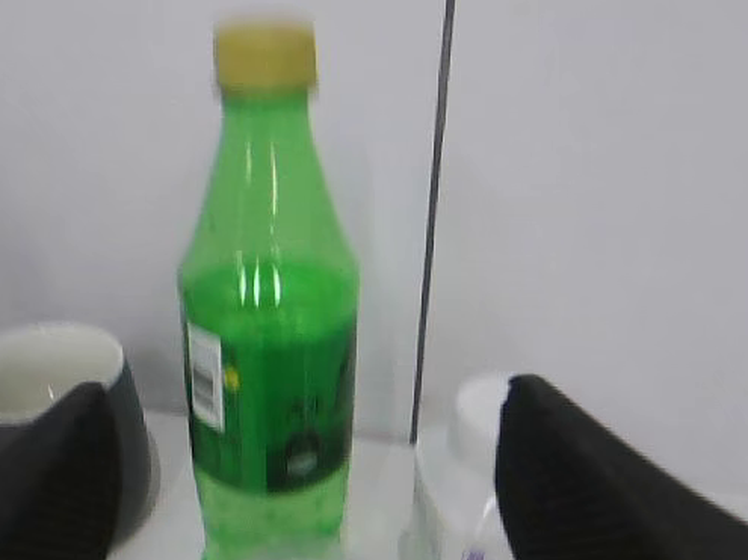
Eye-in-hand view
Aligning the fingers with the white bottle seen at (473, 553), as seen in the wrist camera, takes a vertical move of 11 cm down.
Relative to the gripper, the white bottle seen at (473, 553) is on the right.
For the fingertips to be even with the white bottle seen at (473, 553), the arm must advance 9 cm.
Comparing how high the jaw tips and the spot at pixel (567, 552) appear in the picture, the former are higher.
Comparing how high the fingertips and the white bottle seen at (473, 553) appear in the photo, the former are higher.
